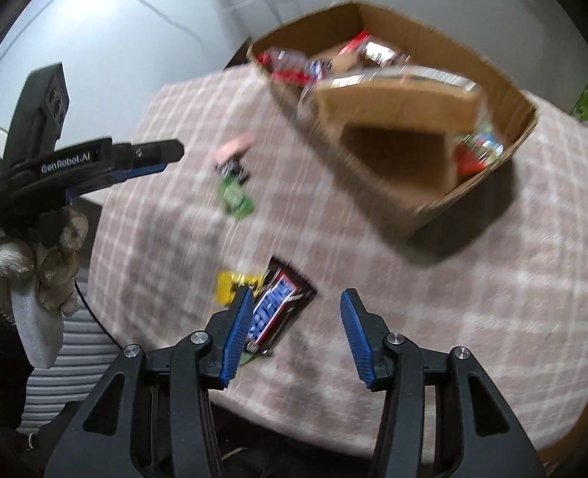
[request] What's the distance from my viewpoint to point [306, 48]? Use centimetres.
[reply] 22.4 cm
[request] Estimate the distance from the camera to point [186, 343]. Use centimetres.
[reply] 7.2 cm
[request] Tell me the distance from the camera to point [455, 257]. Use centimetres.
[reply] 14.7 cm
[request] From the camera, how far is point [242, 376]? Use centimetres.
[reply] 17.8 cm
[request] Let me know the depth of point [438, 97]. Use centimetres.
[reply] 9.9 cm
[request] What distance is point [309, 53] from the camera at? Use centimetres.
[reply] 23.1 cm
[request] In this image, is point [327, 336] over 32 cm away from the camera?
[reply] Nope
